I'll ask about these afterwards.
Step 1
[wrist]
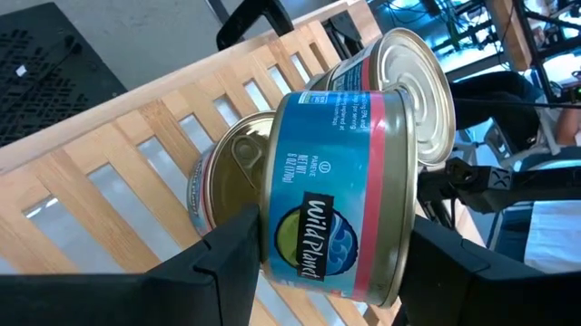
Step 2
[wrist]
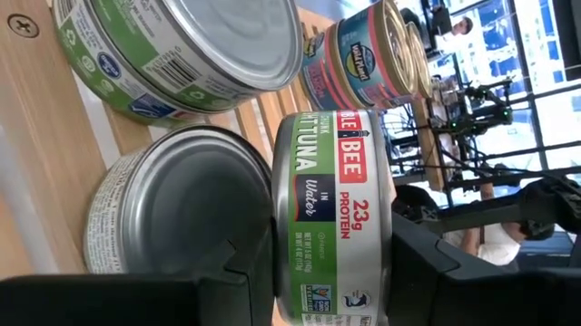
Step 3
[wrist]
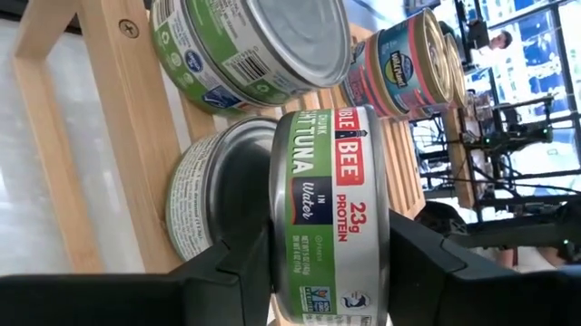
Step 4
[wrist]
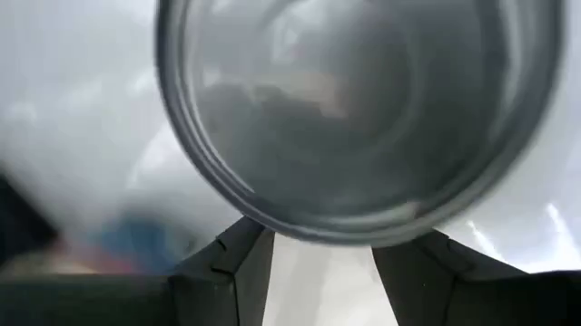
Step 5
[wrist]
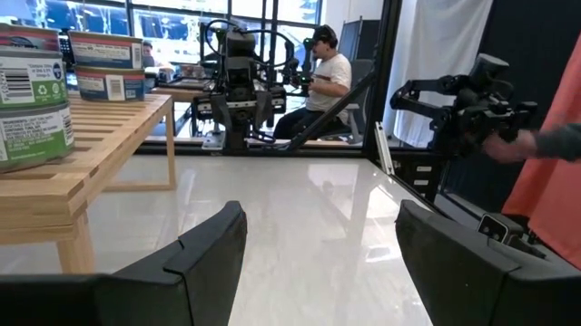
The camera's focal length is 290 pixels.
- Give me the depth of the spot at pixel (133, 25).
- 300.1 cm
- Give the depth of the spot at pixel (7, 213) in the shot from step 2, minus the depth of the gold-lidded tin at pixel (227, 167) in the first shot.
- 7.8 cm
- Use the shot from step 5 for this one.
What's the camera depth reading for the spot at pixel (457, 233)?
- 7.6 cm
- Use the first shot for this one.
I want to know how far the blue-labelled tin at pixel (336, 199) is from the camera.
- 8.2 cm
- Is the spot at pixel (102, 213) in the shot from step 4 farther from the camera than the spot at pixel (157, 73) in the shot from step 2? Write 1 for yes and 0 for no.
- 1
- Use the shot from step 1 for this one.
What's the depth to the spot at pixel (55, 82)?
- 48.5 cm
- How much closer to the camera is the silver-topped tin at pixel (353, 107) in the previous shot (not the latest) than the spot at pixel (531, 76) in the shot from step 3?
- 303.5 cm
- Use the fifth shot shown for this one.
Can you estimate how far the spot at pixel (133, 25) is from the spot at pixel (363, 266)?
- 353.9 cm
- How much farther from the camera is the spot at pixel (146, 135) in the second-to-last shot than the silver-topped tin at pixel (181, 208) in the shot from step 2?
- 3.0 cm
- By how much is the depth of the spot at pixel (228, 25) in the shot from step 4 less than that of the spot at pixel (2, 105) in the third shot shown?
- 12.3 cm
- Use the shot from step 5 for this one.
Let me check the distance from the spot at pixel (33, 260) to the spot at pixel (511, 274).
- 42.9 cm
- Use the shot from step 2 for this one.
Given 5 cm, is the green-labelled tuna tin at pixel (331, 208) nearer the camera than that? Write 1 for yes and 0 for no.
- 0
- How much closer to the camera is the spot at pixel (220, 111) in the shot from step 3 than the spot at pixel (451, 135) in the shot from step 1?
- 3.6 cm
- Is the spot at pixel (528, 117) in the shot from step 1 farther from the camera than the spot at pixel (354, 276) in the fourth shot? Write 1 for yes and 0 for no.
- 1
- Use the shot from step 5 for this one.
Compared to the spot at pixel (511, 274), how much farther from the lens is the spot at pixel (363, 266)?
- 28.6 cm
